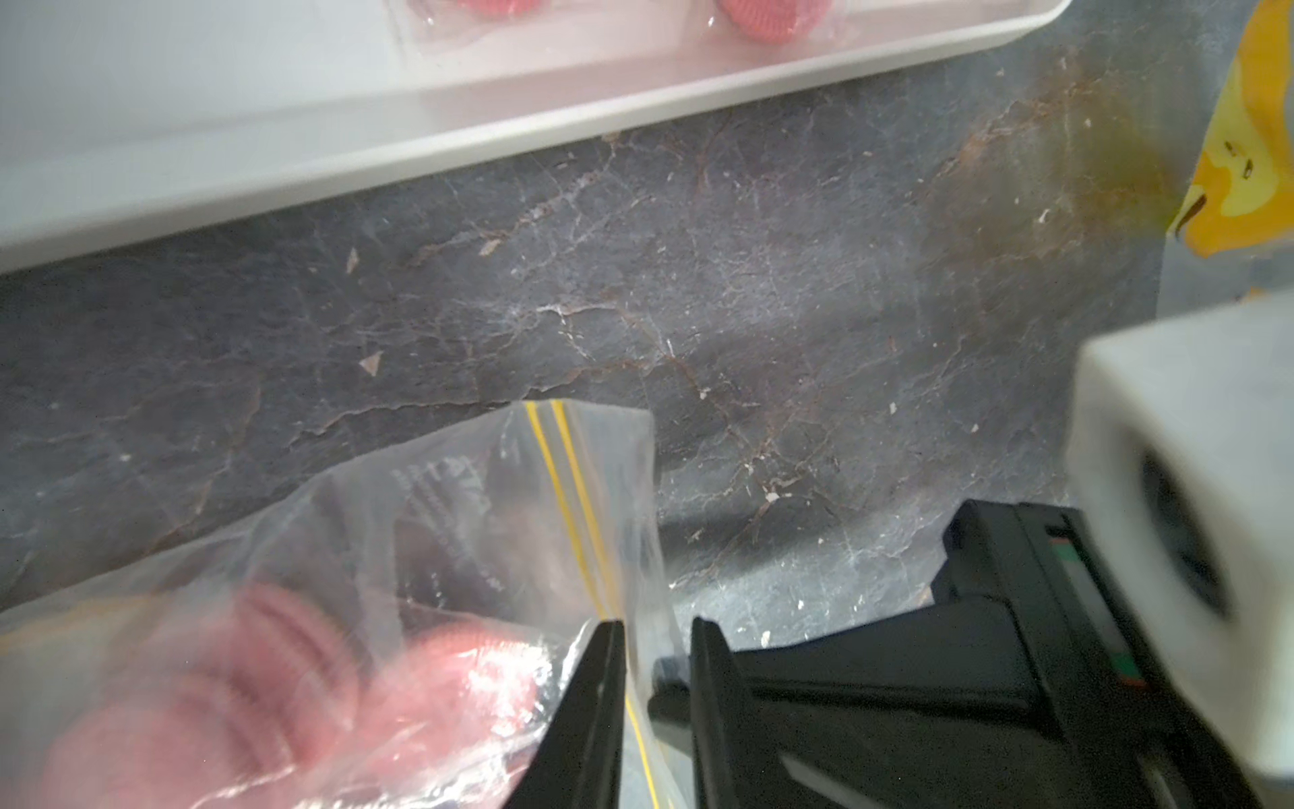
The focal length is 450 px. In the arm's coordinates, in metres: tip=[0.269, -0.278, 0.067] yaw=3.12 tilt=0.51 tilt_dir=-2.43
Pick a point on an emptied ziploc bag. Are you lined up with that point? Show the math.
Emptied ziploc bag: at (294, 616)
Where the gripper would land: (587, 538)
Offset right in the image: about -0.074 m
Offset up in the image: about -0.001 m
Image right, in the arm's axes = (cos(yaw), sin(yaw)) = (cos(3.12), sin(3.12)) = (-1.000, 0.022)
Image up, in the arm's axes = (-sin(yaw), cos(yaw)) = (-0.022, -1.000)
Move = offset right * image right + offset up * image up = -0.074 * (-1.000, 0.022) + (-0.001) * (-0.022, -1.000) = (0.074, -0.001) m
Target = tip + move = (0.269, -0.278) + (0.074, -0.001) = (0.343, -0.279) m
Distance to move = sqrt(0.074^2 + (-0.001)^2) = 0.074 m
Lined up (within 0.02 m)? 0.074 >= 0.02, so no
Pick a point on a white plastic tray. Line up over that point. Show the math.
White plastic tray: at (186, 113)
Where the gripper would land: (587, 538)
Offset right in the image: about -0.084 m
Offset up in the image: about 0.105 m
Image right, in the arm's axes = (cos(yaw), sin(yaw)) = (cos(3.12), sin(3.12)) = (-1.000, 0.022)
Image up, in the arm's axes = (-sin(yaw), cos(yaw)) = (-0.022, -1.000)
Move = offset right * image right + offset up * image up = -0.084 * (-1.000, 0.022) + 0.105 * (-0.022, -1.000) = (0.082, -0.107) m
Target = tip + move = (0.269, -0.278) + (0.082, -0.107) = (0.351, -0.385) m
Distance to move = sqrt(0.082^2 + (-0.107)^2) = 0.135 m
Lined up before the move (within 0.02 m)? 0.135 >= 0.02, so no
